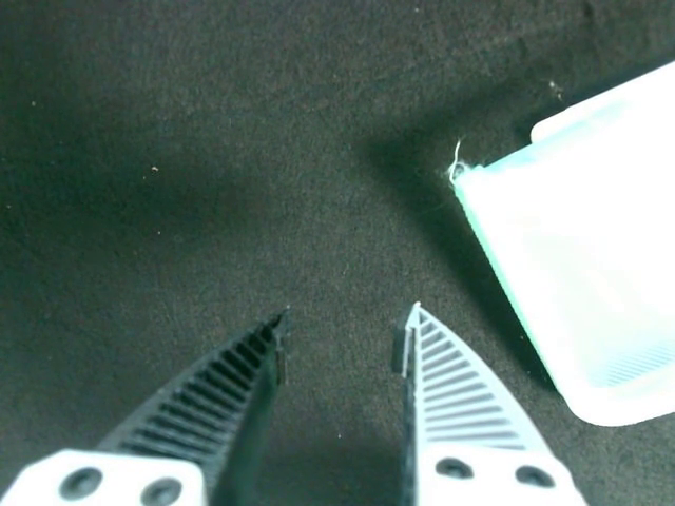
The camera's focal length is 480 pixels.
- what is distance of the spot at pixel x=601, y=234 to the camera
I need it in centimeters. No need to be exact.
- 18 centimeters
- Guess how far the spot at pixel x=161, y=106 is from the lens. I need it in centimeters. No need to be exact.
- 20 centimeters
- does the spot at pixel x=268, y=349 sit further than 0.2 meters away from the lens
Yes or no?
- no
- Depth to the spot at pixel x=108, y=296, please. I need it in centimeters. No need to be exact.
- 22 centimeters
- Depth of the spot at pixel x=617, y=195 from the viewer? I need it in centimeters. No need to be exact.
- 18 centimeters
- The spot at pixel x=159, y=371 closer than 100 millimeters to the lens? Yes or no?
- no
